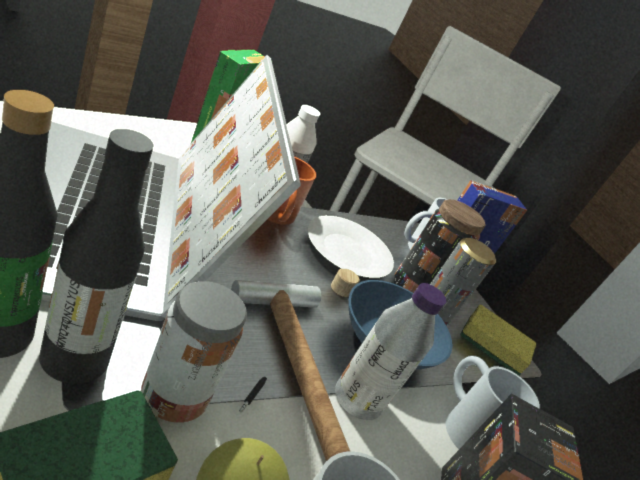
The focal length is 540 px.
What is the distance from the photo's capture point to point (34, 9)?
266.5 cm

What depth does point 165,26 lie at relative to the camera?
10.721ft

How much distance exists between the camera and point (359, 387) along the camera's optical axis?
559 millimetres

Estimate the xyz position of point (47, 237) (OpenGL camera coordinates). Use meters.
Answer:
(-0.211, 0.002, -0.419)

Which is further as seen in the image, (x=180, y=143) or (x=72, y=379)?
(x=180, y=143)

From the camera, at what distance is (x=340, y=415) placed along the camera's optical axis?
0.572 meters

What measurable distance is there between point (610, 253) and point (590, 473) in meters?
1.893

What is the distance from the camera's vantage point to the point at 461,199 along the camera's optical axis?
81.8cm

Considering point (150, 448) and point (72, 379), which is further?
point (72, 379)

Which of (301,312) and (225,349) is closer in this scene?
(225,349)

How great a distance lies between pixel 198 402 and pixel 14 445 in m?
0.140

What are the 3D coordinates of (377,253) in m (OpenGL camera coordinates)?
(0.090, -0.021, -0.849)

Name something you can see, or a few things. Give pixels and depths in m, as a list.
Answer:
- jar (193,350): 0.427 m
- sponge (499,340): 0.757 m

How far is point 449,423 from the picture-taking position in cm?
61.9

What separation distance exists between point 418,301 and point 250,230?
0.173 metres

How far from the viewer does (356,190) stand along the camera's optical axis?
8.369 feet

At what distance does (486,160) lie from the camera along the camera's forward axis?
6.960 feet

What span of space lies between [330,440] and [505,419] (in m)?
0.162
